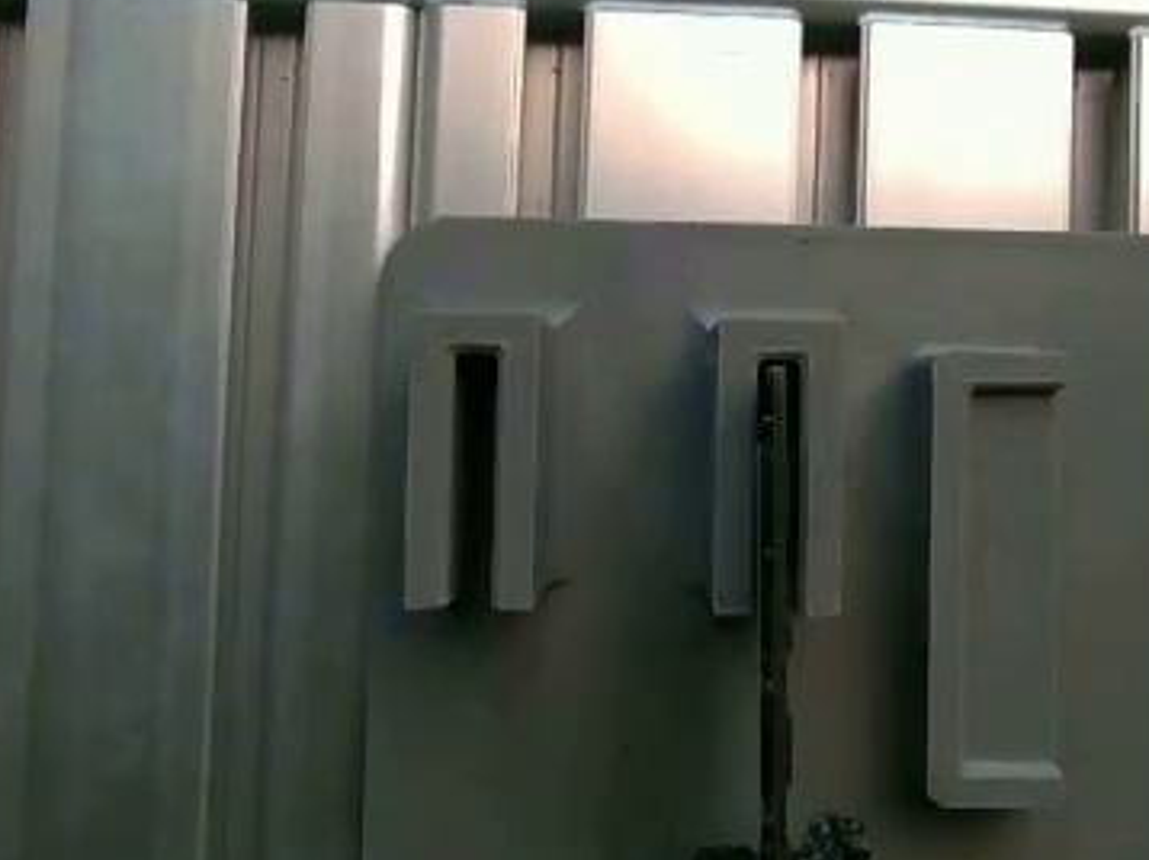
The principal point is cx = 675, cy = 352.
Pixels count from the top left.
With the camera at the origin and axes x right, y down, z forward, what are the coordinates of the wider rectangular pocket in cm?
(4.1, 2.9, 16.5)
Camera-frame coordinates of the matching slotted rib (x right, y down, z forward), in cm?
(-2.5, 1.6, 16.0)
